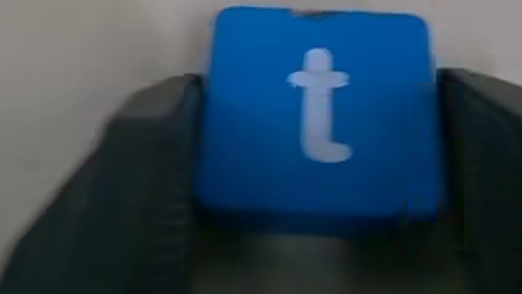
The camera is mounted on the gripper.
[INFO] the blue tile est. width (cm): 3.2
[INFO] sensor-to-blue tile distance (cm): 9.6
